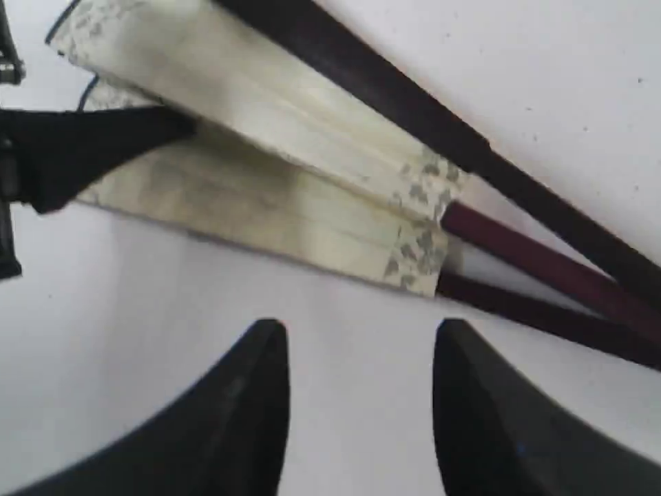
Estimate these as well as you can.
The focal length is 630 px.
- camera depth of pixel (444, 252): 22.6 cm
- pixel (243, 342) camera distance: 10.6 cm
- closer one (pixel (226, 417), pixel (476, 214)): pixel (226, 417)
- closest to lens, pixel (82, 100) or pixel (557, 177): pixel (557, 177)
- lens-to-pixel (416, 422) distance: 23.7 cm
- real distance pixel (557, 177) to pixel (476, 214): 3.0 cm
